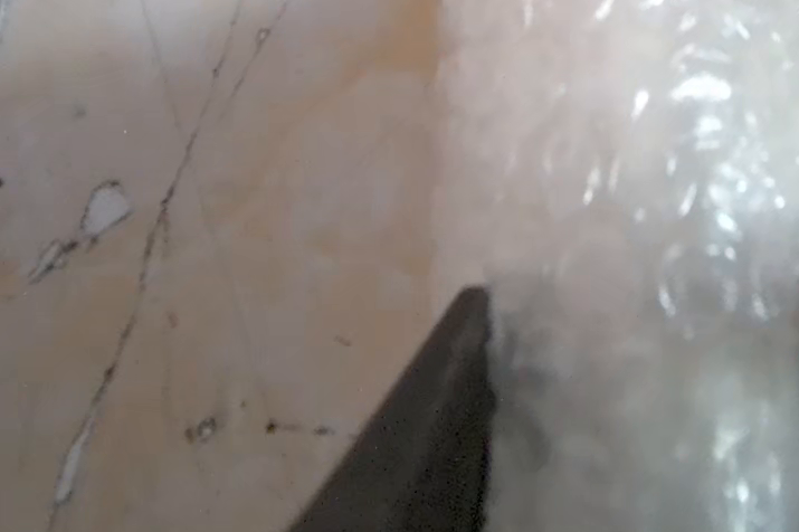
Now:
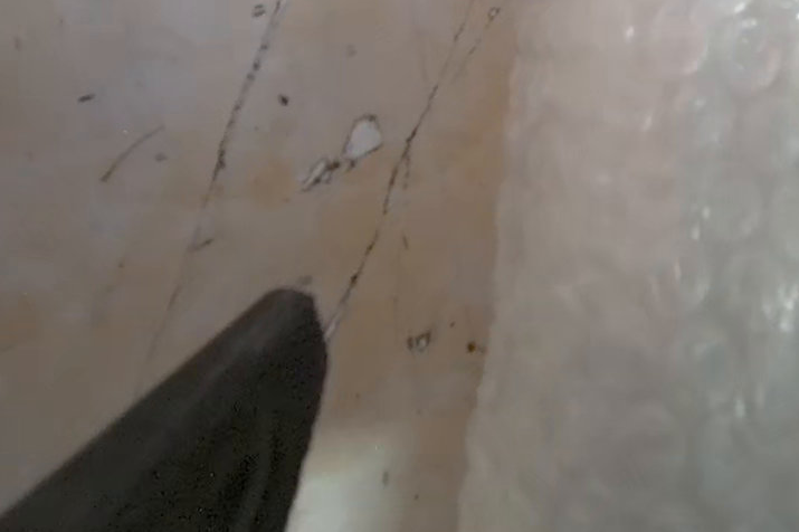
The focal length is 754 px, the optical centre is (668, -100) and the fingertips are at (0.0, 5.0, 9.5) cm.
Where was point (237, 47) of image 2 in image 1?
out of view
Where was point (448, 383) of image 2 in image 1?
[245, 472]
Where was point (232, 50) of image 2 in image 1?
out of view
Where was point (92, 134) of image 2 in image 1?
out of view
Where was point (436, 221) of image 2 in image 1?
[210, 289]
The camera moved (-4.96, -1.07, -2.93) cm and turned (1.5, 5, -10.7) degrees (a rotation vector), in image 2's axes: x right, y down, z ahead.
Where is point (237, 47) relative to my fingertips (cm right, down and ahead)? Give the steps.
Match in image 1: out of view, so can't triangulate
Depth ~ 13.2 cm
Right of the camera ~ -7.6 cm
Down from the camera ~ 2.4 cm
From the fingertips = (right, down, depth) - fingertips = (-7.6, 2.4, 13.2) - (0.0, 5.0, 9.5) = (-7.6, -2.6, 3.7) cm
Is that point where the fingertips would close? no
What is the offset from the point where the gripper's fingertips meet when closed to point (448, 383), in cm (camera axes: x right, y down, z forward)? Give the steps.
Match in image 1: (245, 472)
Lens distortion: small
Corrected for the turn = (245, 472) rotated by (-1.5, -5, 10.7) degrees = (32, 438)
Shift in x = 32 - 448 = -416 px
Pixels from centre = 32 - 668 = -636 px
Depth = (focal length * move right - pixels from centre * move ahead) / shift = (754 * (-4.96) - (-636) * (-2.93)) / (-416) = (-3739.84 - 1863.48) / (-416) = -5603.32 / (-416) = 13.5 cm
Right of the camera ~ -4.0 cm
Down from the camera ~ 8.1 cm
From the fingertips = (right, down, depth) - fingertips = (-4.0, 8.1, 13.5) - (0.0, 5.0, 9.5) = (-4.0, 3.1, 4.0) cm
Is that point where the fingertips would close? no
